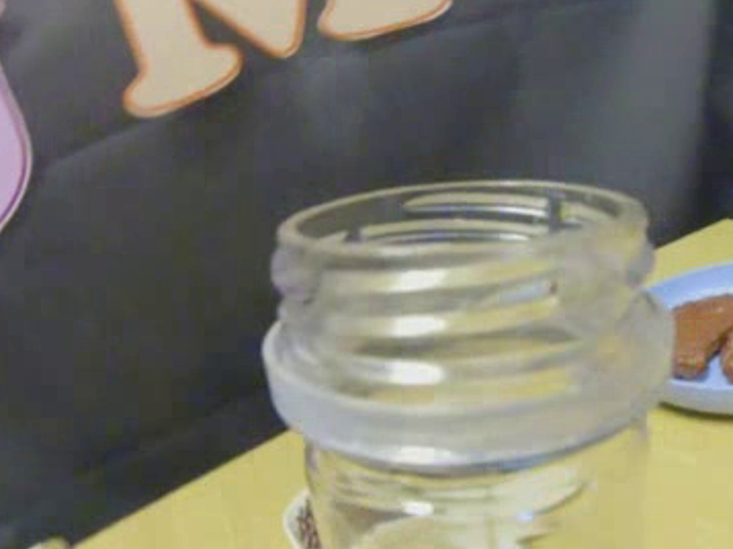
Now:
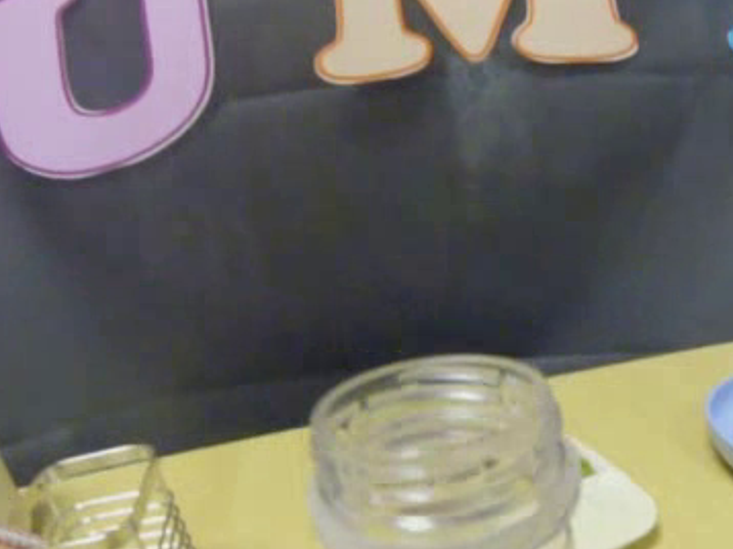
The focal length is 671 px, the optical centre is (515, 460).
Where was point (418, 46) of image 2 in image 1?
[225, 56]
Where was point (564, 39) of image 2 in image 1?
[372, 12]
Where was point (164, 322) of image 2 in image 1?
[59, 395]
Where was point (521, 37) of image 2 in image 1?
[328, 21]
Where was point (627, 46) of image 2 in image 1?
[439, 2]
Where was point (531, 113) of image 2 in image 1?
[357, 93]
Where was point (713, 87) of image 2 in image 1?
[537, 21]
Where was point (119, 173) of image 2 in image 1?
out of view
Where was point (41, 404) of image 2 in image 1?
out of view
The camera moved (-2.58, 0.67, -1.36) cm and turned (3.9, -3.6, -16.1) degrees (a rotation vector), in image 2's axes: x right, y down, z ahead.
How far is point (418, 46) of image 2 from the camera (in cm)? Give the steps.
In image 1: (225, 56)
Lens distortion: too large to triangulate
Depth ≈ 49.7 cm
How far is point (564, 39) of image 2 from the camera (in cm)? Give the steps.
In image 1: (372, 12)
Lens distortion: too large to triangulate
Depth ≈ 52.9 cm
